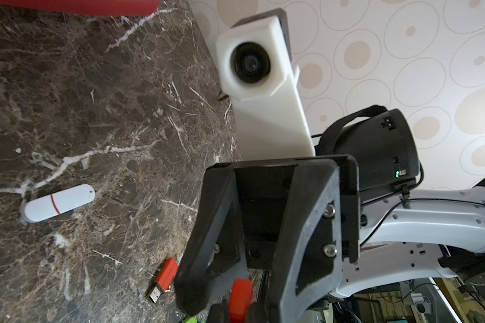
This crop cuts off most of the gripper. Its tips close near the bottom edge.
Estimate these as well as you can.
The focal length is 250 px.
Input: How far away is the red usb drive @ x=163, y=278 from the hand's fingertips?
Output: 22.2 cm
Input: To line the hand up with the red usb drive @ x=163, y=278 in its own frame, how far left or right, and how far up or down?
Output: 8.4 cm left, 14.4 cm down
